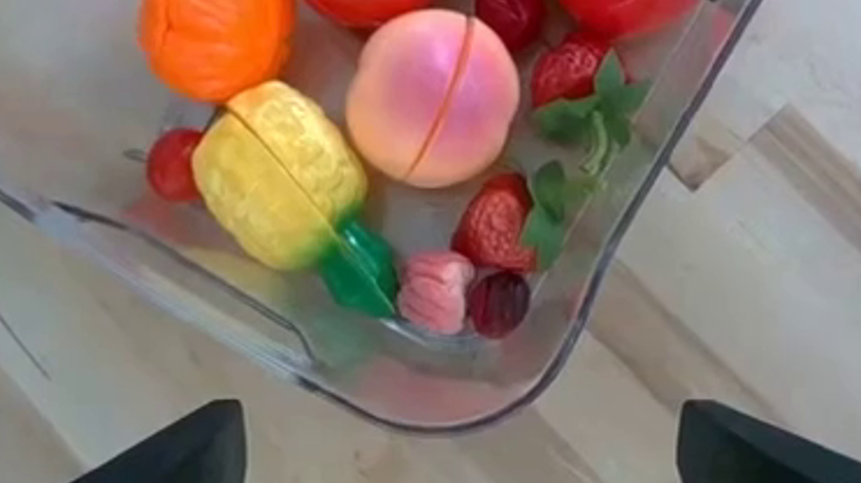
**the move, not forward, that aims the claw at the peach? Reply in plain English.**
To line the gripper up with the peach, it should move 5 millimetres left and 37 millimetres up.

**how far left or right do the fingers have to go to be in line with the orange fruit at (216, 17)
Reply in plain English.**
For the fingers to line up with the orange fruit at (216, 17), the hand should shift 69 millimetres left.

**How far do the arm's fingertips sit from the red fruit at (486, 238)? Reply in plain English.**
The red fruit at (486, 238) sits 129 millimetres from the gripper's fingertips.

**How far away along the pointing direction is the peach from the gripper fingertips? Reply in plain English.**
The remaining forward travel before the fingers are even with the peach is 130 millimetres.

**pointing at the red strawberry at (562, 77): required horizontal and vertical move
Reply in plain English.**
To line the gripper up with the red strawberry at (562, 77), it should move 35 millimetres right and 39 millimetres up.

**Along the tool's pointing axis, how far past the tip is the orange fruit at (216, 17)? Reply in plain English.**
Counting only the direction the gripper points, the orange fruit at (216, 17) is ahead of the jaw tips by 143 millimetres.

